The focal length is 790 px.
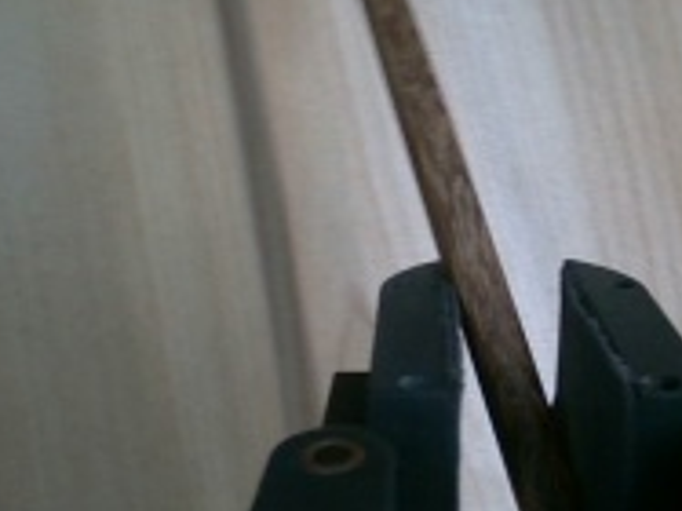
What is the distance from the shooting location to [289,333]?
16.5cm

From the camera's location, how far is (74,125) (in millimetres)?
169

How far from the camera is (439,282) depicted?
0.10 m

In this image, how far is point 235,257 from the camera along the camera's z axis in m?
0.17

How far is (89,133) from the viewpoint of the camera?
0.17 m

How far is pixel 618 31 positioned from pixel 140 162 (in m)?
0.11

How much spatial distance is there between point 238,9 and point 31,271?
0.07 metres

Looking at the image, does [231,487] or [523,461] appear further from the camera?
[231,487]

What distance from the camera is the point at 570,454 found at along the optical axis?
0.09 metres

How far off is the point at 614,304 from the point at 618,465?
0.071 ft

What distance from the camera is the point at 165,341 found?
16.3 cm

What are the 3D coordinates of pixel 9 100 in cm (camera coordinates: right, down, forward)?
(-6.6, -3.1, 16.9)

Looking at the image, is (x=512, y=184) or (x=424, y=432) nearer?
(x=424, y=432)

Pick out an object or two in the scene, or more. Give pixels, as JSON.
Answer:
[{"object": "stick", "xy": [421, 122]}]

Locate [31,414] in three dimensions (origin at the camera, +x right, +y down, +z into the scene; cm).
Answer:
(-5.9, 3.1, 15.9)

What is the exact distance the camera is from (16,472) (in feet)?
0.52

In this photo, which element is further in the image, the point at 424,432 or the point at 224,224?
the point at 224,224

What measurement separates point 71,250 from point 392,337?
0.321ft
